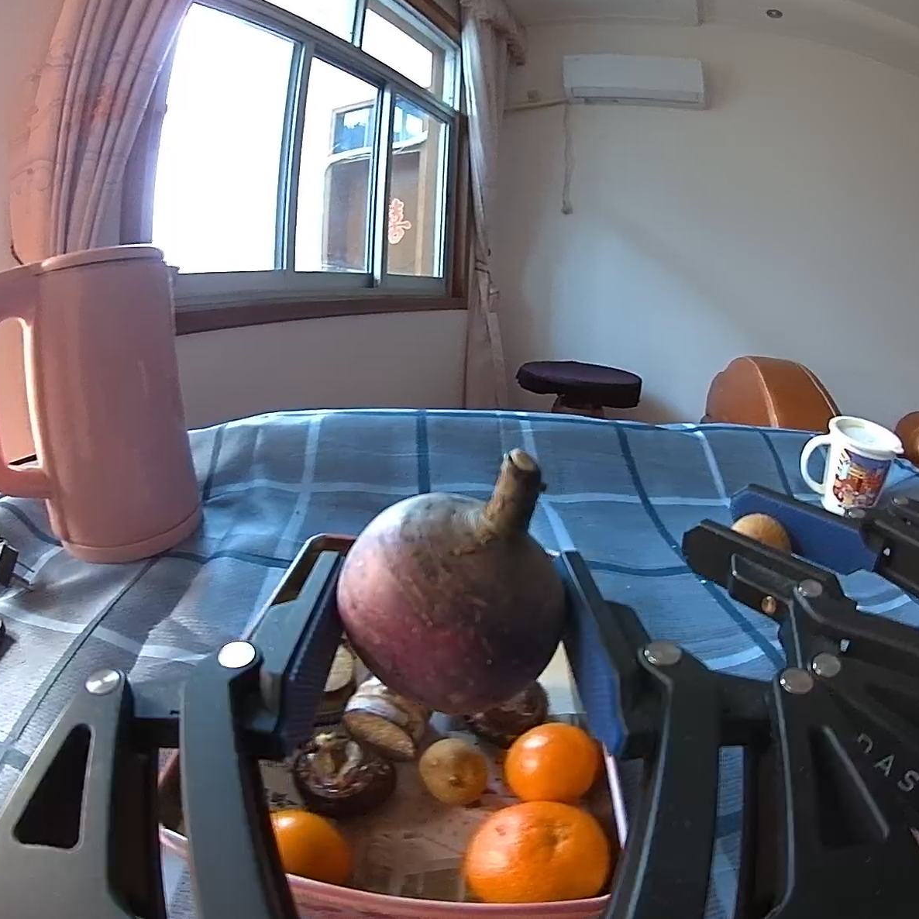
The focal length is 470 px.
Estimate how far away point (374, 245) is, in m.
1.777
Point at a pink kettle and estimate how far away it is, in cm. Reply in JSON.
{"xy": [111, 473], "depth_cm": 27.8}
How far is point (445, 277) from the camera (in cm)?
229.3
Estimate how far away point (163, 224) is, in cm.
96.6
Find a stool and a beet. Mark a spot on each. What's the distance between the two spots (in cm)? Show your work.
Stool: at (585, 389), depth ≈ 205.2 cm
Beet: at (452, 602), depth ≈ 8.2 cm
Offset in the image plane ≈ 66.6 cm
Depth offset = 205.2 − 8.2 = 197.0 cm
Straight-line distance = √(offset in the image plane² + depth offset²) = √(66.6² + 197.0²) = 208.0 cm
